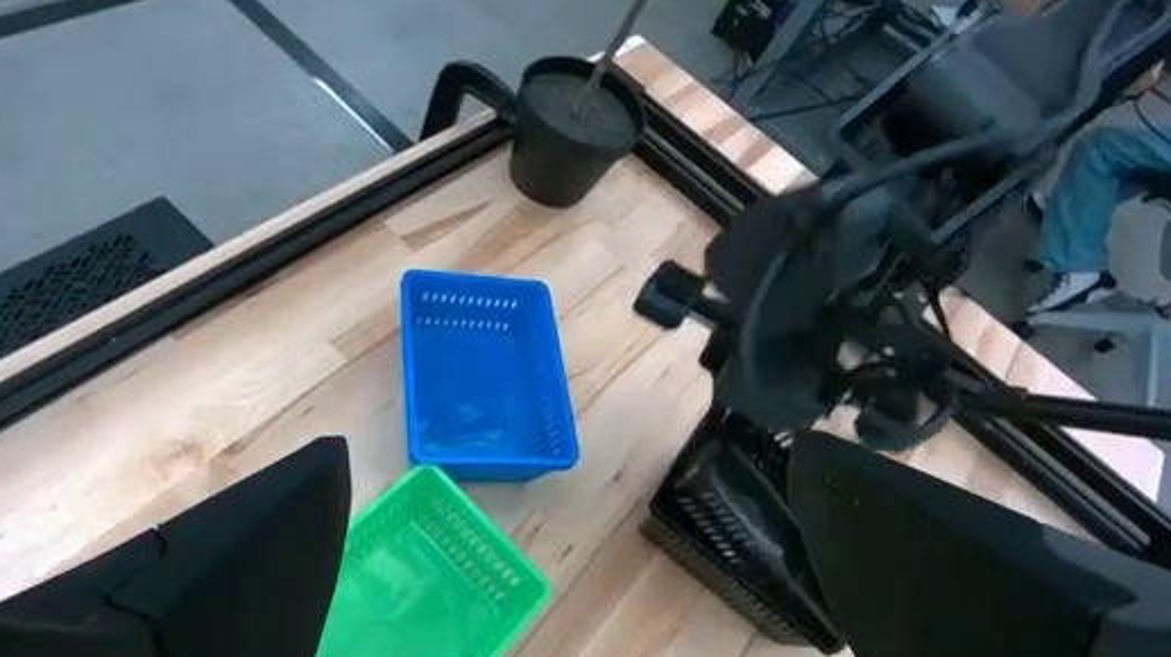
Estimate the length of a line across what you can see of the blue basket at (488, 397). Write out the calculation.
Real size ≈ 12.3 cm
Edges: (406, 378), (565, 370)
Size in pixels = √((565 − 406)² + (378 − 370)²) = 159 px
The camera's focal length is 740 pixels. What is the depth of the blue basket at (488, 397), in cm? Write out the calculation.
Distance = focal length × real size / size in pixels = 740 × 12.3 / 159 = 57.2 cm
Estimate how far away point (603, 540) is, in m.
0.544
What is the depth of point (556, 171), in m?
0.674
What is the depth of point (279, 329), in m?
0.556
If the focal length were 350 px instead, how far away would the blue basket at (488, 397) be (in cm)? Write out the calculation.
Distance = focal length × real size / size in pixels = 350 × 12.3 / 159 = 27.1 cm
